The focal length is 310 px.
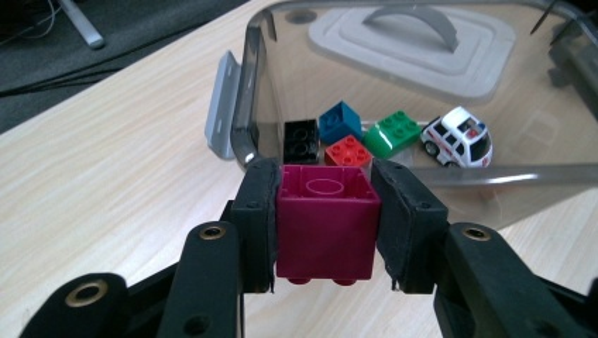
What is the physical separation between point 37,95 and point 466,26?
1.631 metres

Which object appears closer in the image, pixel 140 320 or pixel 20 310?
pixel 140 320

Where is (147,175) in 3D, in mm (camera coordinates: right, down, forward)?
(-153, 6, 308)

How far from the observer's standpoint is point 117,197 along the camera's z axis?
0.970 feet

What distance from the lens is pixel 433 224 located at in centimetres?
7.2

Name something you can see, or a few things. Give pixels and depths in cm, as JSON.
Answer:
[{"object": "red brick", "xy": [347, 151], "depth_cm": 28.7}, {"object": "magenta brick", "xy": [325, 226], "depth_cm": 9.2}, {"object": "black brick", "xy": [302, 140], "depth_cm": 29.9}, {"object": "small white toy car", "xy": [460, 138], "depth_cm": 26.9}, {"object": "blue brick", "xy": [340, 121], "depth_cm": 30.2}, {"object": "green brick", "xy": [391, 131], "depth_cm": 29.7}]

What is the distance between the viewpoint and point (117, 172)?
12.26 inches

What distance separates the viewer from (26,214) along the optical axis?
0.289 m

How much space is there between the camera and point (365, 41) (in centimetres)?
26.9

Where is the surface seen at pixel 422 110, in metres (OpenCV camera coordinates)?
(0.138, -0.066, 0.342)

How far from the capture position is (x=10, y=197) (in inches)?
11.81

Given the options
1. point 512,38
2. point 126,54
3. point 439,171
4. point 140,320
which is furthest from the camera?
point 126,54

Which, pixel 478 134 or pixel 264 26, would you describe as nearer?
pixel 264 26

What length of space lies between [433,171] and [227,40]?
365mm

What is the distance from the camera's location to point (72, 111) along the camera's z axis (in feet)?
1.179

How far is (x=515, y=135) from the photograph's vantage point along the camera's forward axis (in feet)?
0.944

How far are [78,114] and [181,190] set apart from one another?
0.178 metres

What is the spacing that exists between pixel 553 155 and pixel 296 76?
22.0 centimetres
